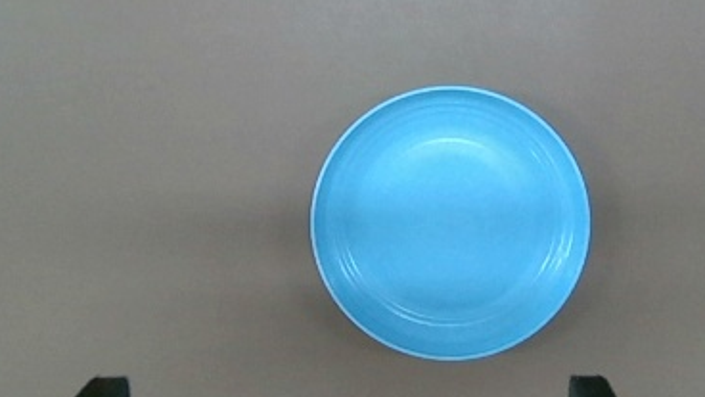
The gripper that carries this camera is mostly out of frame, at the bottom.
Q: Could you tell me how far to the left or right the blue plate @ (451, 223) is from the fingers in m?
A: 0.048 m right
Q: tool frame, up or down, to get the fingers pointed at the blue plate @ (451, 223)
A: down
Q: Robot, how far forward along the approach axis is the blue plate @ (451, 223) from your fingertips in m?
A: approx. 0.373 m
